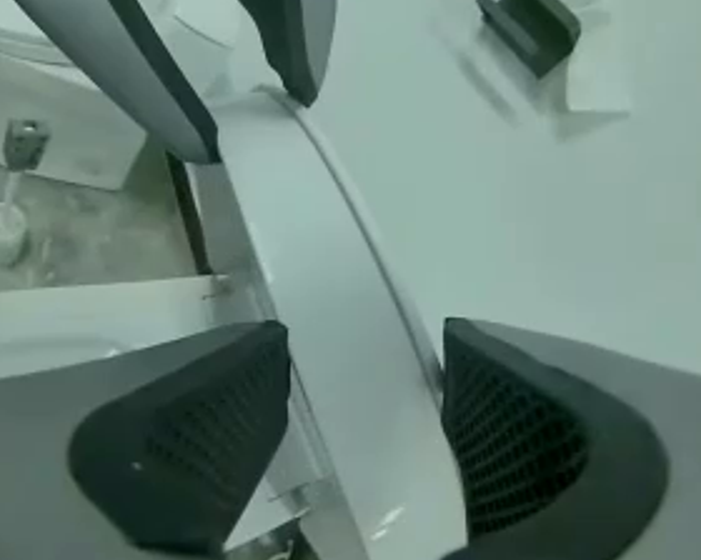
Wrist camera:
Would you say the lid located at (326, 278) lies more than 0.05 m from where the camera is? (Y/N)
Y.

Would you say the point at (424, 166) lies more than 0.4 m from where the camera is? (Y/N)
Y.

Would you say the point at (364, 343) lies more than 0.3 m from where the camera is? (Y/N)
N.

Would you say the point at (199, 51) lies more than 1.3 m from where the camera is? (Y/N)
N.

Would you say the point at (404, 436) lies more than 0.067 m from where the camera is? (Y/N)
Y.

Would you say the point at (662, 36) lies more than 0.2 m from where the camera is? (Y/N)
Y.

